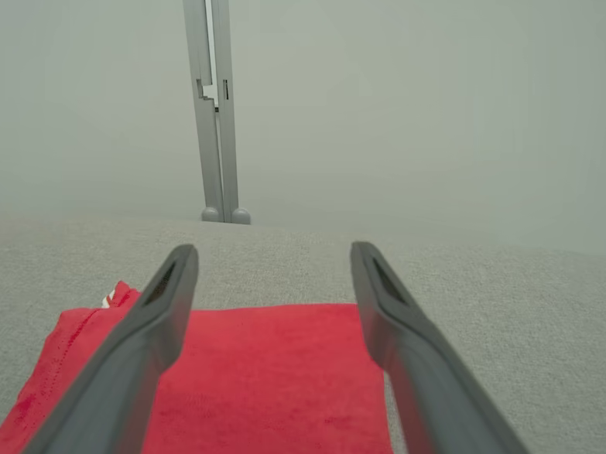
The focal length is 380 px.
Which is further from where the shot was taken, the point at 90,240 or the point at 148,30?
the point at 148,30

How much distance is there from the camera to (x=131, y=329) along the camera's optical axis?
2.99 inches

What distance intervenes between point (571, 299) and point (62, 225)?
559mm

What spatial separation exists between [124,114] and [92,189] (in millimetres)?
205

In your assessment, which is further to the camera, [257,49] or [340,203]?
[340,203]

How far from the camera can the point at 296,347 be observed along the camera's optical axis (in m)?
0.232

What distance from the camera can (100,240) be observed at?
423mm

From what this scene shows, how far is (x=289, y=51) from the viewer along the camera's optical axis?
672 mm

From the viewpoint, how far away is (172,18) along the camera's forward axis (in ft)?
2.165

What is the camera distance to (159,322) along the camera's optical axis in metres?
0.079

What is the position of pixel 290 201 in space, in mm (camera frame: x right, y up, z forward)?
(-27, 53, 805)

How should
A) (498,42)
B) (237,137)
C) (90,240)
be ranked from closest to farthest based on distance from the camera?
(90,240) < (498,42) < (237,137)

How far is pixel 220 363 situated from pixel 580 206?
0.781 meters

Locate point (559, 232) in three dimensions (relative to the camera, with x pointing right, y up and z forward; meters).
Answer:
(0.486, -0.010, 0.783)

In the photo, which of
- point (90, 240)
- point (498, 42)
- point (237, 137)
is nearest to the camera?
point (90, 240)

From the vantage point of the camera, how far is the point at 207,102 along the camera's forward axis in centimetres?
72.5

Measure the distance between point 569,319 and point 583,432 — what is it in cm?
12.1

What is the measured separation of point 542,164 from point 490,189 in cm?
9.3

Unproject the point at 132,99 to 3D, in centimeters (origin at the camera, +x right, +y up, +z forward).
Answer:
(-33.9, 25.5, 73.2)

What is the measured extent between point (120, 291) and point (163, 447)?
13.2 cm

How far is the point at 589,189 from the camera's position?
29.13 inches

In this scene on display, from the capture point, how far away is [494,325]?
0.329 metres
